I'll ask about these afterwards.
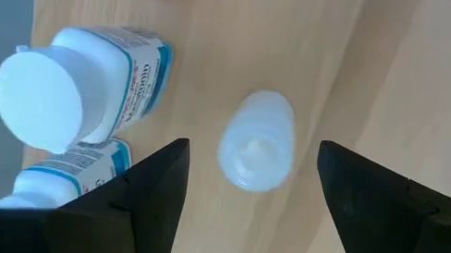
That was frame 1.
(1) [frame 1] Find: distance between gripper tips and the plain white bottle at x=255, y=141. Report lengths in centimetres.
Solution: 2.8
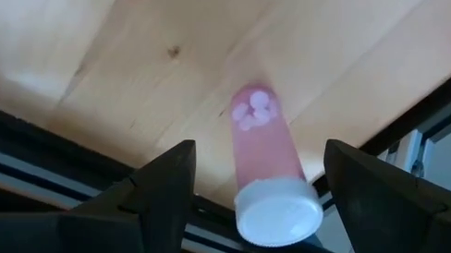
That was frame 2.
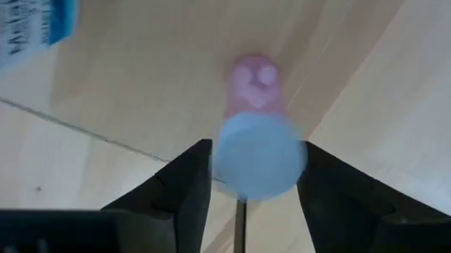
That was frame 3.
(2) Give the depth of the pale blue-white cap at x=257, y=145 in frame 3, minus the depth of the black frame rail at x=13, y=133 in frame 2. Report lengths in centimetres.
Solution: -4.6
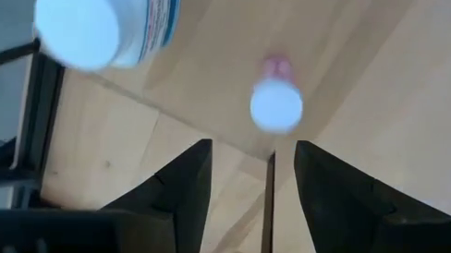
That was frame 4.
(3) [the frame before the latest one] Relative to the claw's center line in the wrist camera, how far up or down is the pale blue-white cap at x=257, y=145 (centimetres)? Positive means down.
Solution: -1.2
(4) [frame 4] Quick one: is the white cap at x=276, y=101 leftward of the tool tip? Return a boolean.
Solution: false
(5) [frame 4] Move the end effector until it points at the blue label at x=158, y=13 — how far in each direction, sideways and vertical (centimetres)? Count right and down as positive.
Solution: -4.9, -4.5
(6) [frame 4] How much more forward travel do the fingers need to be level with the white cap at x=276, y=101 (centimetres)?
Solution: 4.3
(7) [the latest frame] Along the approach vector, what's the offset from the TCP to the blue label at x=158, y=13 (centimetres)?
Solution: 7.5
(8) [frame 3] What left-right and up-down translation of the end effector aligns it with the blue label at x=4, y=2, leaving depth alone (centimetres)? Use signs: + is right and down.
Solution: -7.7, -5.3
